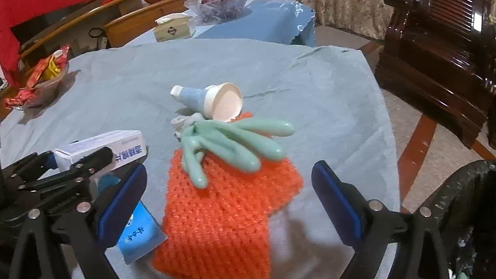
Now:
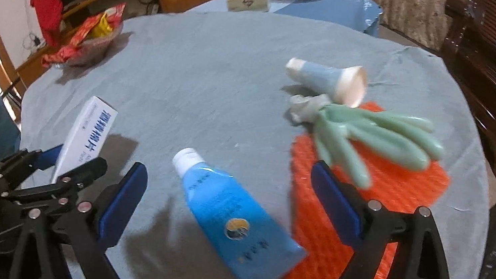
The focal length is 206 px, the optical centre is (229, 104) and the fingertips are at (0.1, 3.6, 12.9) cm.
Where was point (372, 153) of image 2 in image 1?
[220, 159]
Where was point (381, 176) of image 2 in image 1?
[226, 179]
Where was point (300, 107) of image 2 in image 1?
[179, 126]
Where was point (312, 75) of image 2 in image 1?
[187, 98]
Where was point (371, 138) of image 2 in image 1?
[214, 147]
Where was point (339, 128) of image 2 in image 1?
[190, 141]
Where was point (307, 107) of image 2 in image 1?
[184, 125]
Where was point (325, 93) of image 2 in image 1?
[198, 112]
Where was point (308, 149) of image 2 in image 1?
[180, 160]
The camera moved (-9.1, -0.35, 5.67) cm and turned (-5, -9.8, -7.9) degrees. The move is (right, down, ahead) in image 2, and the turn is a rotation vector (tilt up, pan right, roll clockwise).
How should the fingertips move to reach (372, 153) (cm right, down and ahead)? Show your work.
Match in image 1: (220, 159)
Lens distortion: too large to triangulate
Depth ≈ 12.6 cm
Right of the camera ≈ 10.9 cm
Down from the camera ≈ 3.7 cm
From the fingertips = (right, down, depth) − fingertips = (10.9, 3.7, 12.6) − (0.1, 3.6, 12.9) = (10.8, 0.1, -0.3) cm
Would the fingertips close on that exact spot? no
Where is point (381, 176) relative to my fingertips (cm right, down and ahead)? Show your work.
Match in image 1: (226, 179)
Lens distortion: too large to triangulate
Depth ≈ 11.2 cm
Right of the camera ≈ 11.0 cm
Down from the camera ≈ 5.2 cm
From the fingertips = (right, down, depth) − fingertips = (11.0, 5.2, 11.2) − (0.1, 3.6, 12.9) = (10.9, 1.6, -1.7) cm
Would the fingertips close on that exact spot? no
